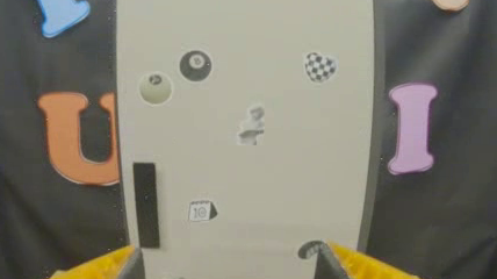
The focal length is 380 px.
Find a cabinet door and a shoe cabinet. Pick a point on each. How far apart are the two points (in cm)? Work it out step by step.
Cabinet door: pixel (266, 18), depth ≈ 48.0 cm
Shoe cabinet: pixel (247, 147), depth ≈ 50.4 cm
Offset in the image plane ≈ 19.8 cm
Depth offset = 50.4 − 48.0 = 2.4 cm
Total distance = √(offset in the image plane² + depth offset²) = √(19.8² + 2.4²) = 19.9 cm
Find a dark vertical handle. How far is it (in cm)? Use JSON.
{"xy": [146, 206], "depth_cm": 51.2}
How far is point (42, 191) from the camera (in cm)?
100.9
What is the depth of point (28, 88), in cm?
100.7
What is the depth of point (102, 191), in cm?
101.1
